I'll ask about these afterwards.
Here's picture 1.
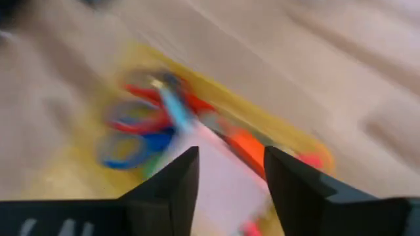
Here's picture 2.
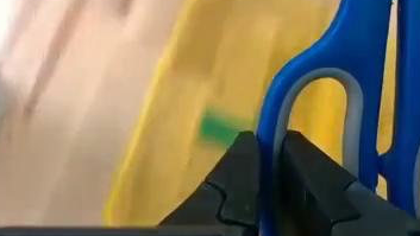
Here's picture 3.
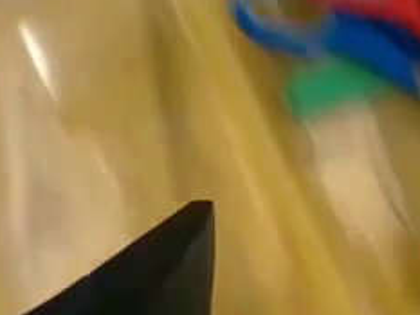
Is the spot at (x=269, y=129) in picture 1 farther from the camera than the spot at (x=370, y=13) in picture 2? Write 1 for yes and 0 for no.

1

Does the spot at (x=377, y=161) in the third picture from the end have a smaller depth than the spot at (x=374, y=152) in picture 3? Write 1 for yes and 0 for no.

1

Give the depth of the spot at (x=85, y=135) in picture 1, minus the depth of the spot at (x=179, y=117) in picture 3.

-47 millimeters

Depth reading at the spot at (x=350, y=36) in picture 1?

~173 millimeters

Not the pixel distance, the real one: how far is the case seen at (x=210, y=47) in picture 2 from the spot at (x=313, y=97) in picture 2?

~97 millimeters

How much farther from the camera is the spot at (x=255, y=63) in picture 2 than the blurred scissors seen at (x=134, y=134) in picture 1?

126 millimeters

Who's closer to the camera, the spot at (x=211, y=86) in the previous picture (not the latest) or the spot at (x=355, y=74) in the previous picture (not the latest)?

the spot at (x=355, y=74) in the previous picture (not the latest)

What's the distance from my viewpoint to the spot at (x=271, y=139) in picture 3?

~271 millimeters

